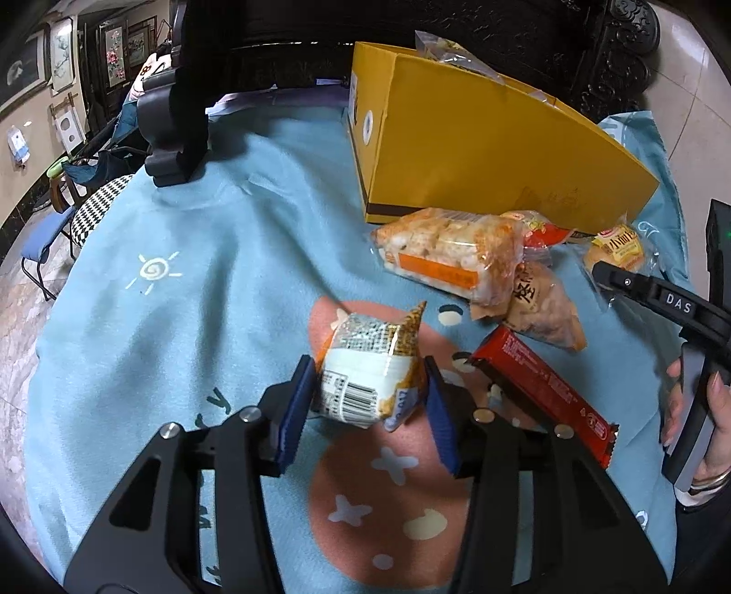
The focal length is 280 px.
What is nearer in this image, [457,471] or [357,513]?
[457,471]

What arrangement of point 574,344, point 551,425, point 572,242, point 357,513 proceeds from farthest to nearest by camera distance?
point 572,242 → point 574,344 → point 551,425 → point 357,513

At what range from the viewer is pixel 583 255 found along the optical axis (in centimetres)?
22.6

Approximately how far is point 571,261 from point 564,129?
5.18 inches

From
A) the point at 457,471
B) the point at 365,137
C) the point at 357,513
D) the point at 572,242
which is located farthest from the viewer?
the point at 572,242

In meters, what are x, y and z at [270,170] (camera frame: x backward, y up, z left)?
(-0.217, 0.103, 0.082)

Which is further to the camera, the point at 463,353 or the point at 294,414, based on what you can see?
the point at 463,353

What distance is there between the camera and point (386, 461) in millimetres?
107

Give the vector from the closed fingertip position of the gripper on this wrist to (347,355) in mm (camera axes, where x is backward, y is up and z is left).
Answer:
(28, 10, 6)

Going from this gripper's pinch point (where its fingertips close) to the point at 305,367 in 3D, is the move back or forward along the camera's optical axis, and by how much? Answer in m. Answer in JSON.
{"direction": "back", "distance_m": 0.028}

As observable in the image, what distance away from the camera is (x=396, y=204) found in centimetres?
18.8

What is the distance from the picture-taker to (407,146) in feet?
0.499

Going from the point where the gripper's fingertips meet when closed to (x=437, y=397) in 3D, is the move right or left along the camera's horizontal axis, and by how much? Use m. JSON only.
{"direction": "right", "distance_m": 0.025}

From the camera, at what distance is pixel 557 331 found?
144 millimetres

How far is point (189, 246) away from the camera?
0.534 ft

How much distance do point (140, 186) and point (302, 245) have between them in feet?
0.696

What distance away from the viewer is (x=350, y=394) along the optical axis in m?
0.095

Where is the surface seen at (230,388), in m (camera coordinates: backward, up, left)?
(-0.117, -0.047, 0.064)

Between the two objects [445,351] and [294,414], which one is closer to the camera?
[294,414]

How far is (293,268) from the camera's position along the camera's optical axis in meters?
0.160

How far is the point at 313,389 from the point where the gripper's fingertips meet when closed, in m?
0.034

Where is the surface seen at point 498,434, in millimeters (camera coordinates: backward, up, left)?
(-65, -41, -38)

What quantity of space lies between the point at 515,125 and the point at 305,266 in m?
0.160

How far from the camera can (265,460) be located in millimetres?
61

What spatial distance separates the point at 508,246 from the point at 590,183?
14.8 cm

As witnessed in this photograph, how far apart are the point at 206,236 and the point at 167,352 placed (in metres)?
0.087

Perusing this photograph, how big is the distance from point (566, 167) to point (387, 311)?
0.584ft
